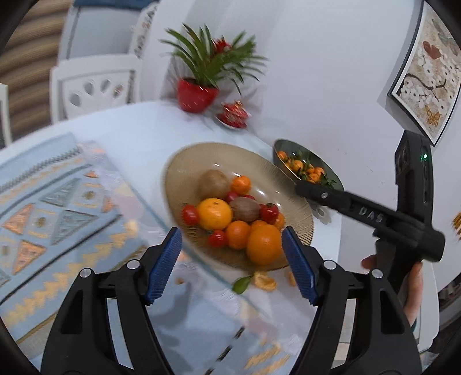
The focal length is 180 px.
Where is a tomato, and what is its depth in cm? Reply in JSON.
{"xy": [189, 213], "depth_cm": 25.7}
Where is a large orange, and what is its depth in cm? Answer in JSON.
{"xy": [237, 232], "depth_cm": 26.4}
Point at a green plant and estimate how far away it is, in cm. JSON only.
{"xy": [213, 61], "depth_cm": 48.3}
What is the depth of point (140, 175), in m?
0.316
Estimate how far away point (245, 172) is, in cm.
40.0
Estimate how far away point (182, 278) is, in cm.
20.3
